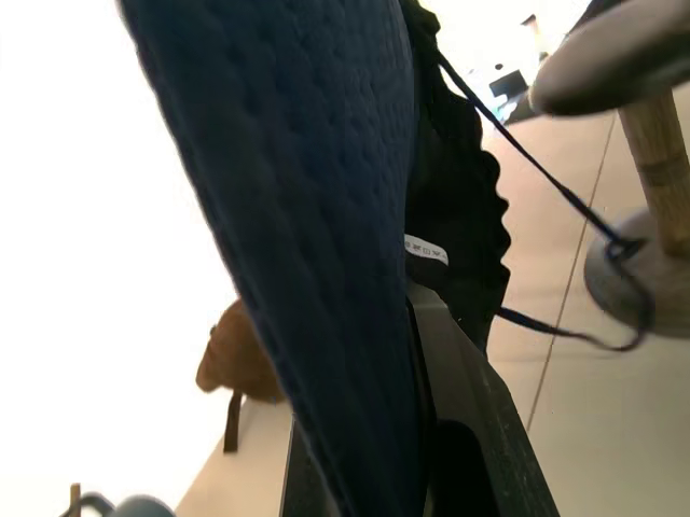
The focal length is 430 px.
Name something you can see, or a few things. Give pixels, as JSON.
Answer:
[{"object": "brim", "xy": [314, 215]}]

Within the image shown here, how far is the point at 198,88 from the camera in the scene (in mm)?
47

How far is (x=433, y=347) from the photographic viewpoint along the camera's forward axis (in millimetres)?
70

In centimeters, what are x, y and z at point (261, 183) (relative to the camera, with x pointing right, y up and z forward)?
(-1.0, 0.9, 5.1)

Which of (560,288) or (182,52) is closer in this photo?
(182,52)

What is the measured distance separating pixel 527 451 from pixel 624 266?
37.7 centimetres

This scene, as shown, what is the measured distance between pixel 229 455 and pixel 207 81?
1.873ft

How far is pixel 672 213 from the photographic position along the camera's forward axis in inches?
12.92

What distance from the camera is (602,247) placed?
1.282 feet

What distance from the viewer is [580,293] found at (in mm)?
383

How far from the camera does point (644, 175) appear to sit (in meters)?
0.322

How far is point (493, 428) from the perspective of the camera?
2.42 inches

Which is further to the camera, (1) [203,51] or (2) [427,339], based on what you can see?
(2) [427,339]

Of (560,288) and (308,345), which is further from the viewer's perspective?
(560,288)

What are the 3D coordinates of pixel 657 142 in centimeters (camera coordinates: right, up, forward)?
(22.5, 8.5, 30.2)

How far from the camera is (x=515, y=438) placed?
62 mm
